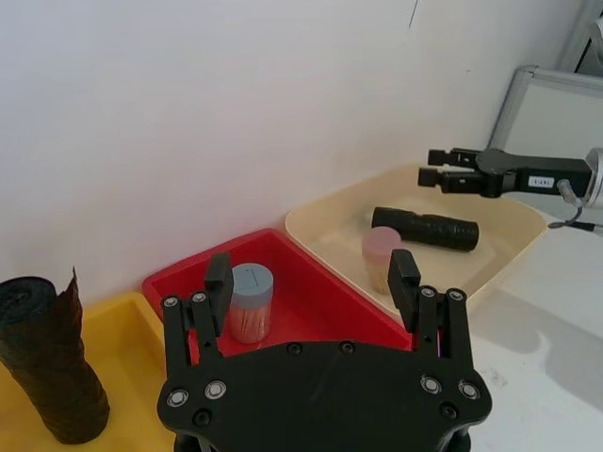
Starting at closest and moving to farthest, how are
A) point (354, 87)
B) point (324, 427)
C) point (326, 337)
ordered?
point (324, 427) < point (326, 337) < point (354, 87)

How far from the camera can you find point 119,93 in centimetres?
30.8

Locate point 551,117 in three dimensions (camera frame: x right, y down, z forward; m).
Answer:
(0.568, -0.249, 0.831)

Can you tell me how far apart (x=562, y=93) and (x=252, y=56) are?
0.761 metres

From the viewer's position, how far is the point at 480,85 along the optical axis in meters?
0.760

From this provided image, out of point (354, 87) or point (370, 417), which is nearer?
point (370, 417)

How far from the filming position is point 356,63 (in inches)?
19.32

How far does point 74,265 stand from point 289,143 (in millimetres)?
279

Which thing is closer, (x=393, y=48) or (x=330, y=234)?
(x=393, y=48)

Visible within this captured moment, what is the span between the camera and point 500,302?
0.547 m

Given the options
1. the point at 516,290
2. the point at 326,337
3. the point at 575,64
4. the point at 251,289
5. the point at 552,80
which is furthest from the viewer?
the point at 575,64

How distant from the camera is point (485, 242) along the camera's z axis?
645 millimetres

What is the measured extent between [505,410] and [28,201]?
0.506 m

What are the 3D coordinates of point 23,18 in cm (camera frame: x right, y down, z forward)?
(-18.5, -13.9, 24.5)

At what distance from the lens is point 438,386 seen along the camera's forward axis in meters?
0.104

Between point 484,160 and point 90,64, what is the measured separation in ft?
1.247

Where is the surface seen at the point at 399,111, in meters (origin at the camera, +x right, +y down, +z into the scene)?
(0.165, -0.192, 0.614)

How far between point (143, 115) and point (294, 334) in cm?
29.0

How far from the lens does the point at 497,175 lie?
0.373m

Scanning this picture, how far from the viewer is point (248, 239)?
0.487 m

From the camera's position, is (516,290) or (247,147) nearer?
(247,147)

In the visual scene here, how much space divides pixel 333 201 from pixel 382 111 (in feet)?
0.528

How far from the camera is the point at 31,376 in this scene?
0.257 m
